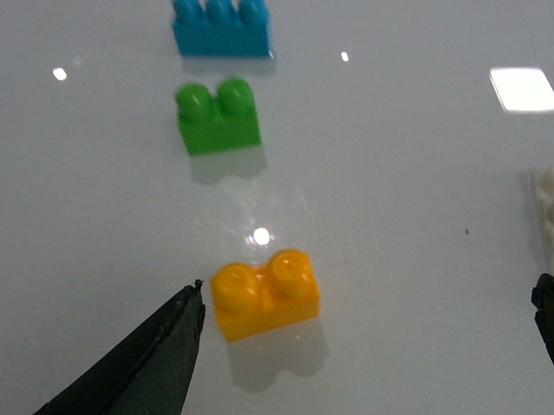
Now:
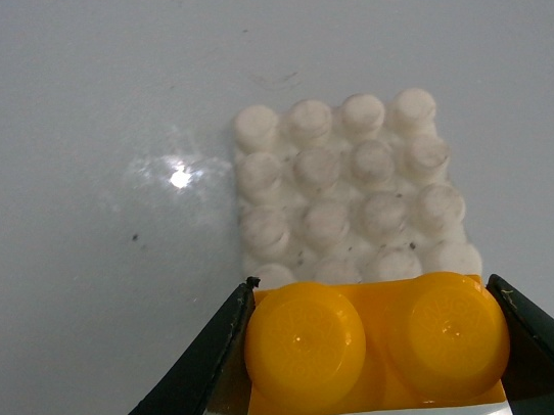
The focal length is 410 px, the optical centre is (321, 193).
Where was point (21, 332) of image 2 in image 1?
[390, 275]
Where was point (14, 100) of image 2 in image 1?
[369, 123]
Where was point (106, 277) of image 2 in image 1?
[448, 253]
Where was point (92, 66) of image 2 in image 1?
[421, 112]
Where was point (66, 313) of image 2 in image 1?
[421, 270]
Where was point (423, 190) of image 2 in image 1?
out of view
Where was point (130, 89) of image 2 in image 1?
[450, 133]
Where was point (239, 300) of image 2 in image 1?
on the gripper
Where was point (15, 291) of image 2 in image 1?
[383, 247]
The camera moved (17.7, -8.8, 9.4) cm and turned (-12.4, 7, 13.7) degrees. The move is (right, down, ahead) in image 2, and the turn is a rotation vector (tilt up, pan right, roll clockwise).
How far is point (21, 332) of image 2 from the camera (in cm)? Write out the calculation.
Match in image 1: (390, 275)
Lens distortion: small
With the camera's turn undone = (390, 275) rotated by (12.4, -7, -13.7) degrees = (345, 173)
Shift in x = 345 - 21 = 324 px
Pixels from centre = 345 - 321 = 24 px
Depth = (focal length × move right - pixels from centre × move ahead) / shift = (410 × 17.7 - 24 × 9.4) / 324 = (7257 - 225.6) / 324 = 7031.4 / 324 = 21.7 cm
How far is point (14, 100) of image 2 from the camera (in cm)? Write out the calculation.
Match in image 1: (369, 123)
Lens distortion: small
With the camera's turn undone = (369, 123) rotated by (12.4, -7, -13.7) degrees = (290, 24)
Shift in x = 290 - 14 = 276 px
Pixels from centre = 290 - 321 = -31 px
Depth = (focal length × move right - pixels from centre × move ahead) / shift = (410 × 17.7 - (-31) × 9.4) / 276 = (7257 - (-291.4)) / 276 = 7548.4 / 276 = 27.3 cm
